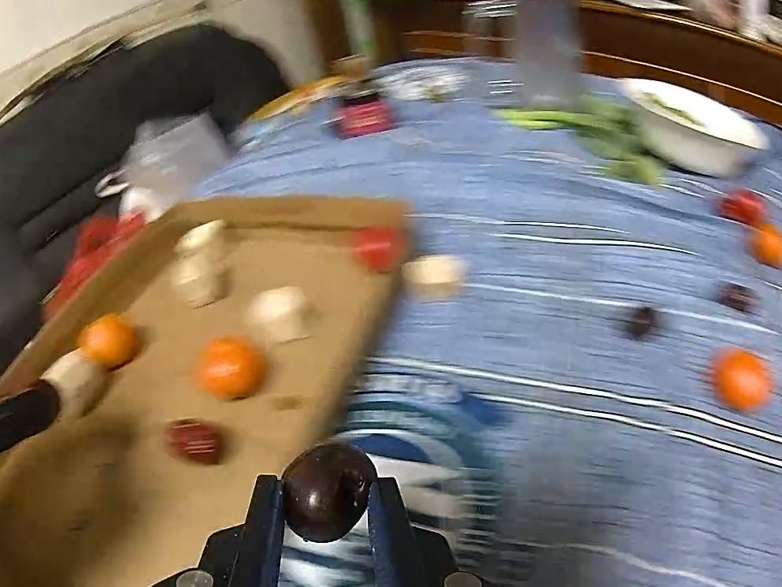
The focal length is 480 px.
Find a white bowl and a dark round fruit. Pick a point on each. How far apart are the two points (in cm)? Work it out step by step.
White bowl: at (691, 132), depth ≈ 28.2 cm
Dark round fruit: at (327, 502), depth ≈ 11.4 cm
Offset across the image ≈ 38.6 cm
Depth offset = 28.2 - 11.4 = 16.8 cm
Straight-line distance = √(offset across the image² + depth offset²) = √(38.6² + 16.8²) = 42.1 cm
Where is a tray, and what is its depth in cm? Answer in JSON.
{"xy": [108, 497], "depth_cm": 23.2}
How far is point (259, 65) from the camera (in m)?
1.19
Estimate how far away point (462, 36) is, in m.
0.94
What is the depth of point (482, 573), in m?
0.17
